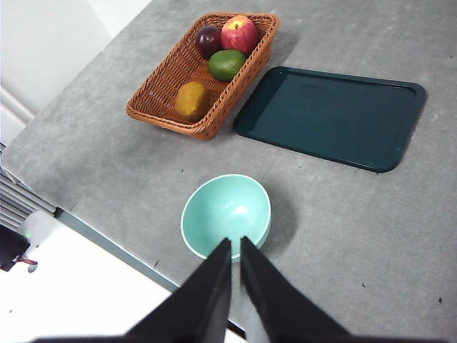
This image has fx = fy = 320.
Let me know the length of the dark tray. (Unit: cm) Round it. Leave out the unit. -> 27
